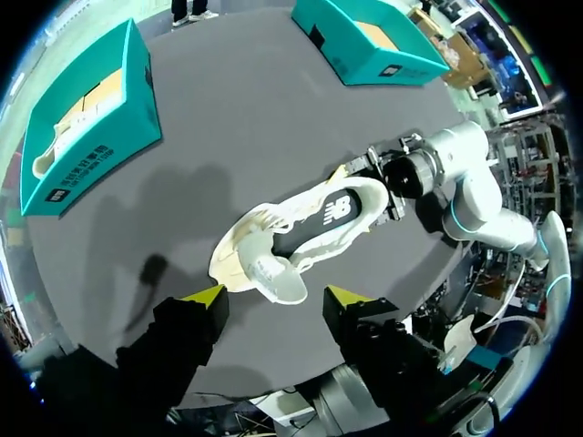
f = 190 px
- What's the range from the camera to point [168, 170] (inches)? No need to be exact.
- approximately 11 inches
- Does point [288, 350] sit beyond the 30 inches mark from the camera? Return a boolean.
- false
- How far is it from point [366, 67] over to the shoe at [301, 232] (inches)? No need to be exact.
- approximately 14 inches
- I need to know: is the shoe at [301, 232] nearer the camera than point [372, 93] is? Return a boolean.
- true
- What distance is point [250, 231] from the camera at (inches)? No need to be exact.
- approximately 10 inches
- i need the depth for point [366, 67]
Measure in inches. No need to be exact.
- approximately 11 inches
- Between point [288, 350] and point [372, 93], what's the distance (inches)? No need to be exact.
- approximately 24 inches
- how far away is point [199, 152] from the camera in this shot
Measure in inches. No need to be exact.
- approximately 12 inches
